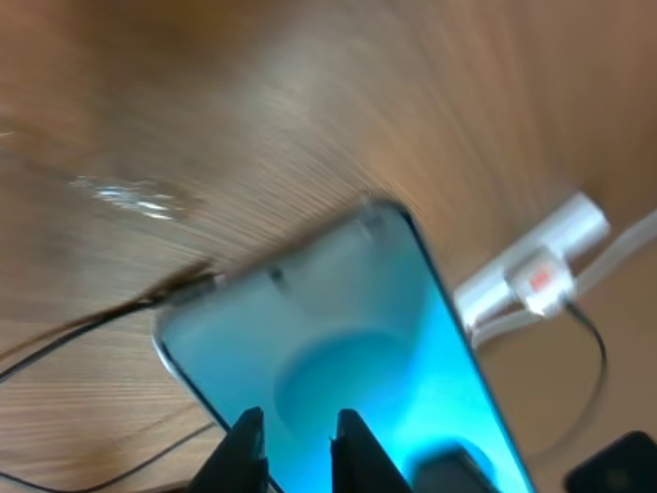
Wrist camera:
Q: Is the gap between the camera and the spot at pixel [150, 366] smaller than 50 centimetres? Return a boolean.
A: true
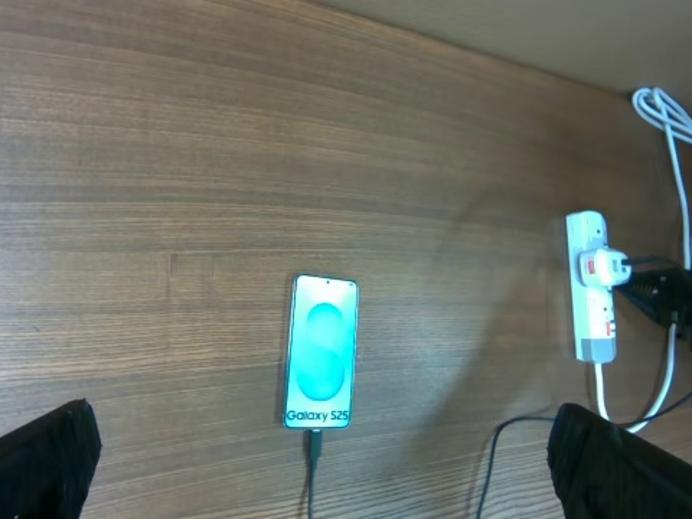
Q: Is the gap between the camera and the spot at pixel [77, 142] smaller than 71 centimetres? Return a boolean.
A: true
